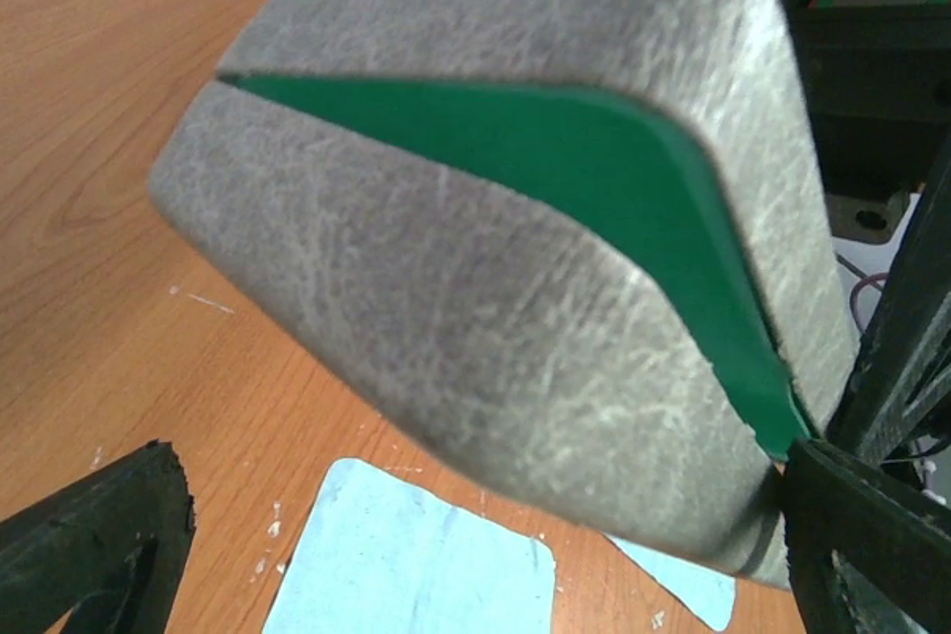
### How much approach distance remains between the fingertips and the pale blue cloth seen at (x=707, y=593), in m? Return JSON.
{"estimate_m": 0.180}

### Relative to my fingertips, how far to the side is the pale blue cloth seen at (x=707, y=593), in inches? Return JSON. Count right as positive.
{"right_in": 5.4}

